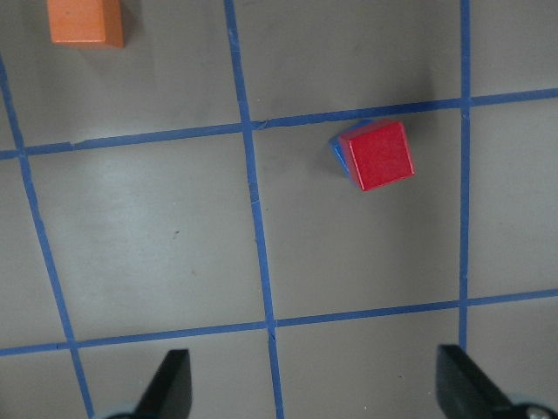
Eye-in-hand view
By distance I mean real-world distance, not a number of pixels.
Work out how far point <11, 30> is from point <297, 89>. 29.6 cm
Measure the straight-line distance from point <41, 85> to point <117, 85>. 7.9 cm
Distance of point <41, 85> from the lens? 42.1 cm
